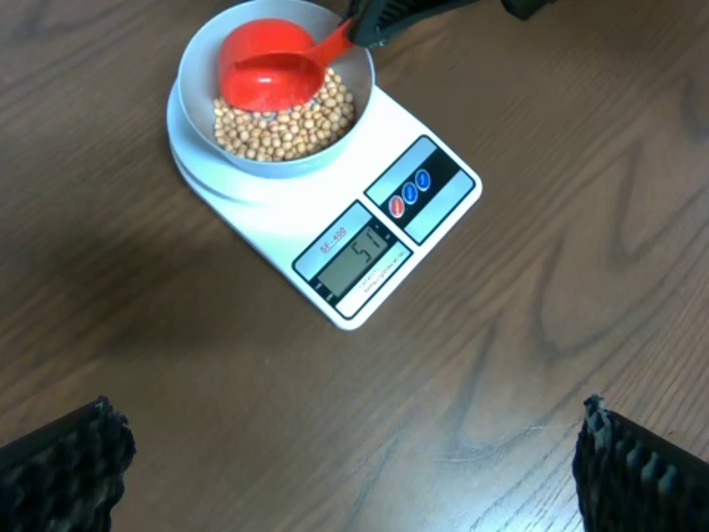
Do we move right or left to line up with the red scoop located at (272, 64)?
left
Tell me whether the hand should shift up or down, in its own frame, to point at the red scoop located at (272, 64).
up
